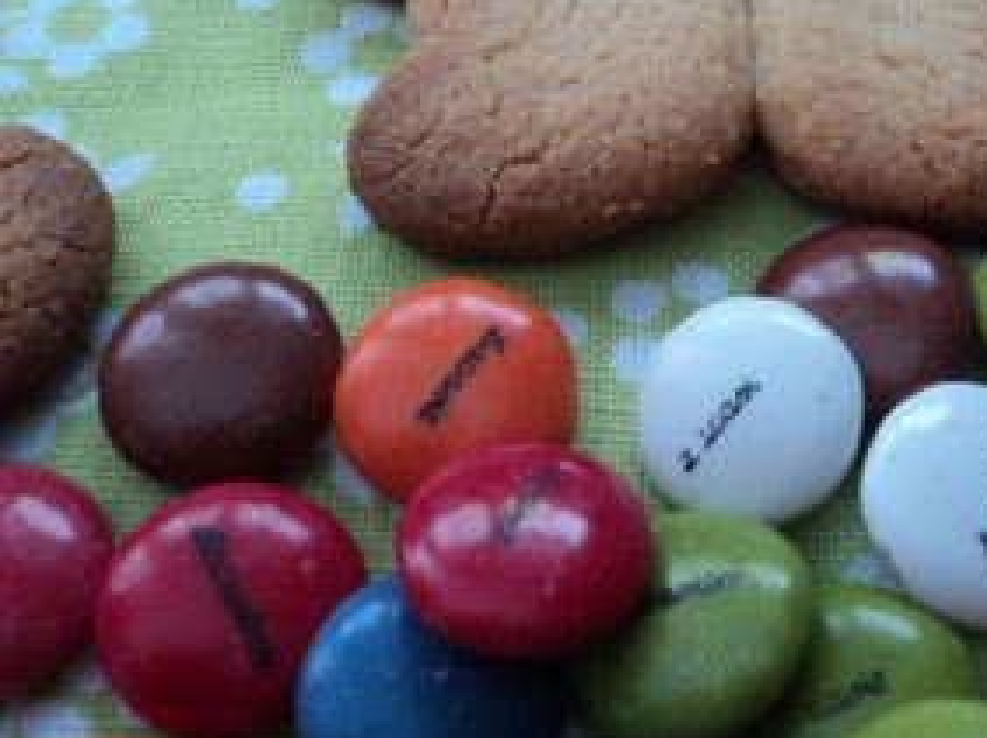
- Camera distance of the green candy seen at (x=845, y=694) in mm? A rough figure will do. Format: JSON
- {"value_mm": 133}
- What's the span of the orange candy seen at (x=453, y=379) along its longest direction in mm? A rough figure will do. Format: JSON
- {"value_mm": 14}
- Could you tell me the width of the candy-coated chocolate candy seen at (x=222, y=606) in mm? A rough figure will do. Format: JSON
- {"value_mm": 14}
